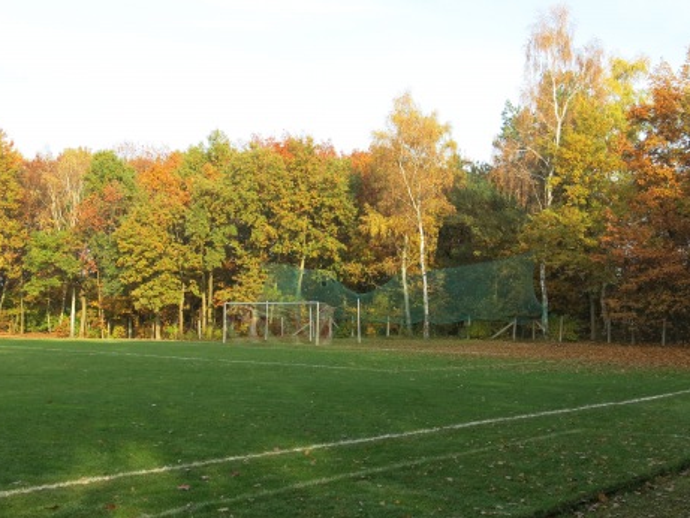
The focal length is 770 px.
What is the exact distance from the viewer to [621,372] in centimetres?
2012

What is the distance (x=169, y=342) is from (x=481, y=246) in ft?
58.6

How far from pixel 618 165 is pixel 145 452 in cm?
3297

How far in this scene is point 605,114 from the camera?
1524 inches

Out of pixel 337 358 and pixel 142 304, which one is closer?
pixel 337 358

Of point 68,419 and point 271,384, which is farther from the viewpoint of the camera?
point 271,384

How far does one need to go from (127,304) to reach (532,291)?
85.1 feet

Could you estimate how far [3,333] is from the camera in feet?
166

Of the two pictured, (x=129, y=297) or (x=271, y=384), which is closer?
(x=271, y=384)

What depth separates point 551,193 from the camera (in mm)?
39314

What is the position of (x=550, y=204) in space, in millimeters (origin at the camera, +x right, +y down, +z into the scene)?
(10121, -2685, 38593)

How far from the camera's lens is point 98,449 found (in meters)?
8.23

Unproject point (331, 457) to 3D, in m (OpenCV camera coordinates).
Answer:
(-0.14, 2.11, 8.11)

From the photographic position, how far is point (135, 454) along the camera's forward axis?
316 inches

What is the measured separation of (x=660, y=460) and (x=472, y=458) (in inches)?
80.4

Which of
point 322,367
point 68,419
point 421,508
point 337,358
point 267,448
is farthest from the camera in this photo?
point 337,358

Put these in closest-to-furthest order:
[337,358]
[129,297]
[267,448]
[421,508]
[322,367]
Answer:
[421,508]
[267,448]
[322,367]
[337,358]
[129,297]

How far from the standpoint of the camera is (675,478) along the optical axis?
25.2 feet

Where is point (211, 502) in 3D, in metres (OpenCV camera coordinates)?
(-1.07, 1.95, 6.04)

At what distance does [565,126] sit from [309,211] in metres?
14.8

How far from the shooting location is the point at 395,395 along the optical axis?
45.7 feet

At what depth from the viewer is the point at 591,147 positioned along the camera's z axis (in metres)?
37.4

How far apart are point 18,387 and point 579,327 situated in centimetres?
3192
